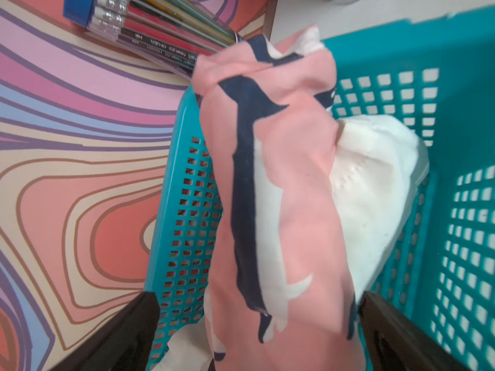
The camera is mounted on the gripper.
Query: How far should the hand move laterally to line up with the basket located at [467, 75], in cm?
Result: For the basket located at [467, 75]: 11 centimeters to the right.
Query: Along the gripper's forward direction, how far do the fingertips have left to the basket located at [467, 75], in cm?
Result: 6 centimeters along the approach axis.
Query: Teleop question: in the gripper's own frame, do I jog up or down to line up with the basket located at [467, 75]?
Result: In the end effector's frame, the vertical direction toward the basket located at [467, 75] is up.
